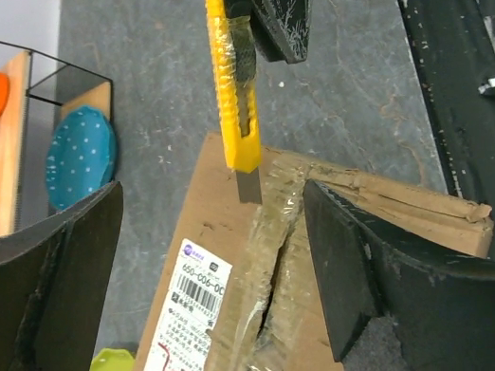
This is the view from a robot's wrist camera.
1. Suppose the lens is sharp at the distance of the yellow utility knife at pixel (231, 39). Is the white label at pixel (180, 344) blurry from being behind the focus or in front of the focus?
behind the focus
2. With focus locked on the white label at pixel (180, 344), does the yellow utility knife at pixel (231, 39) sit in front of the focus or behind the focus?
in front of the focus
